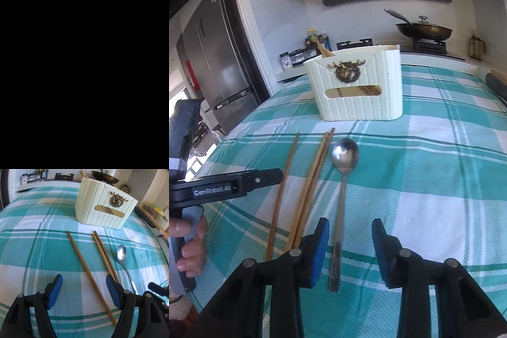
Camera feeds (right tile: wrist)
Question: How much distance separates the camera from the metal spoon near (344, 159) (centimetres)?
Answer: From the viewpoint of this photo, the metal spoon near (344, 159) is 19.6 cm away.

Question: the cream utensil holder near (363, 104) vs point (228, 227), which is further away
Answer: In this photo, of the cream utensil holder near (363, 104) and point (228, 227), the more distant one is the cream utensil holder near (363, 104).

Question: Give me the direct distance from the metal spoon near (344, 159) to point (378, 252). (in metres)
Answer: distance from the metal spoon near (344, 159) to point (378, 252) is roughly 0.128 m

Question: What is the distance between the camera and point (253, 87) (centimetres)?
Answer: Point (253, 87) is at a depth of 79.6 cm.

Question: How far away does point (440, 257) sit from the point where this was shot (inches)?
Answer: The camera sees point (440, 257) at a depth of 4.1 in.

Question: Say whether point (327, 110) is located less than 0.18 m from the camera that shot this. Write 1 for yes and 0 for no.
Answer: 0

